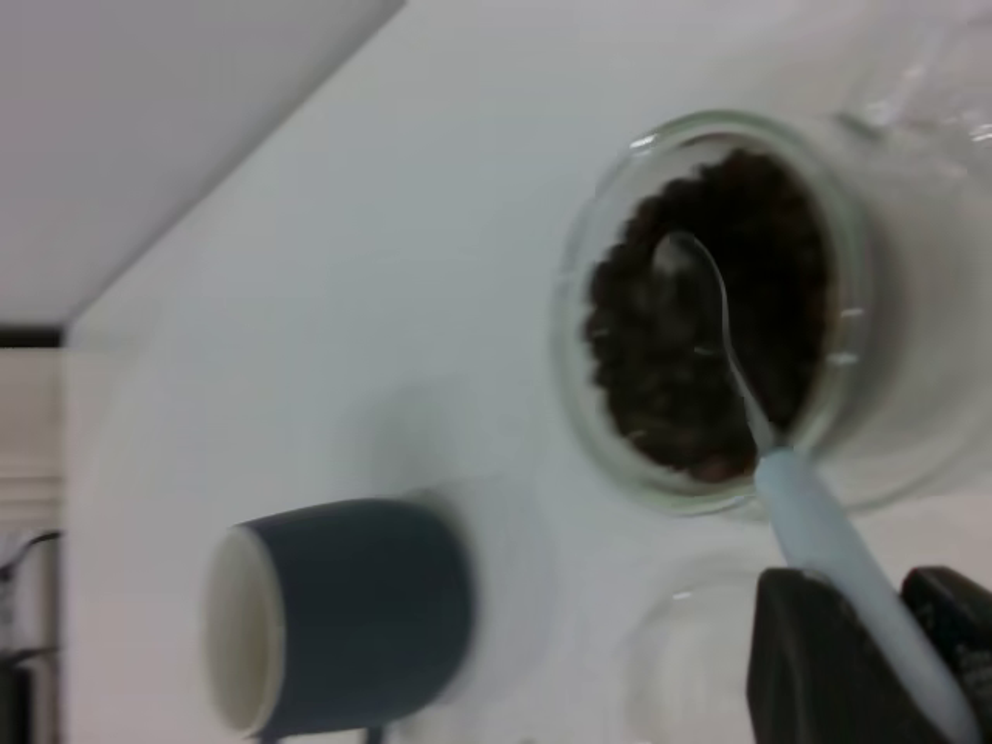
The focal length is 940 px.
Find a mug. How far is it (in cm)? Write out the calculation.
Location: (343, 608)
Opposite edges: (205, 620), (471, 620)
Size in pixels = 471 − 205 = 266 px
Actual size ≈ 10.9 cm
Distance from the camera = focal length × actual size ÷ size in pixels = 940 × 10.9 ÷ 266 = 38.5 cm
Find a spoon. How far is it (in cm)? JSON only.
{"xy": [797, 492], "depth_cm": 15.5}
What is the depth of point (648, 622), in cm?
31.7
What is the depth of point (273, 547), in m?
0.35
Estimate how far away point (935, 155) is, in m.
0.24
